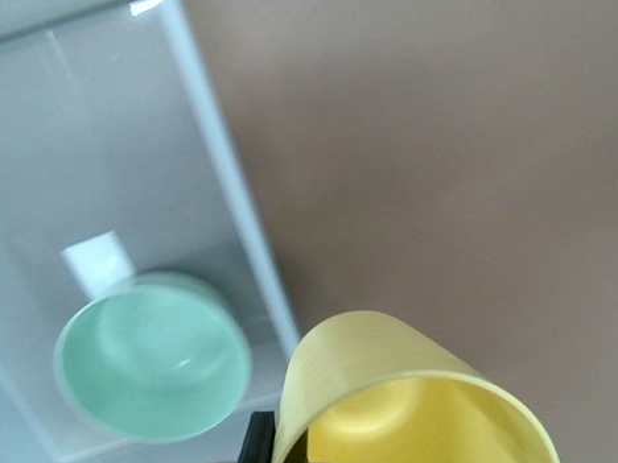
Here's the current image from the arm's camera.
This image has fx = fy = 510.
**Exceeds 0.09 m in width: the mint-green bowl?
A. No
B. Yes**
B

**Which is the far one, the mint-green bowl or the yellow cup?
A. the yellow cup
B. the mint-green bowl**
B

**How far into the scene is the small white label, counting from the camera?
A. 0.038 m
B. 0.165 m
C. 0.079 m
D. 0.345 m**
D

